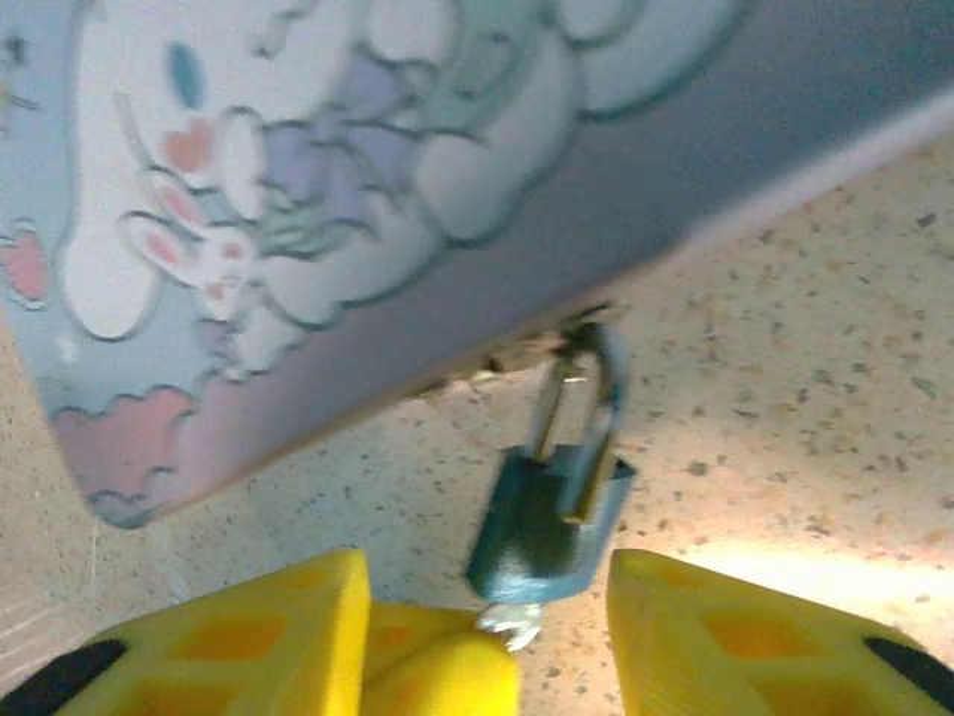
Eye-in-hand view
Where does the key lie, in cm, relative to the point between the gripper's closed fingertips? Use camera axes x right, y down, z forward.
(0.5, 1.1, 0.8)
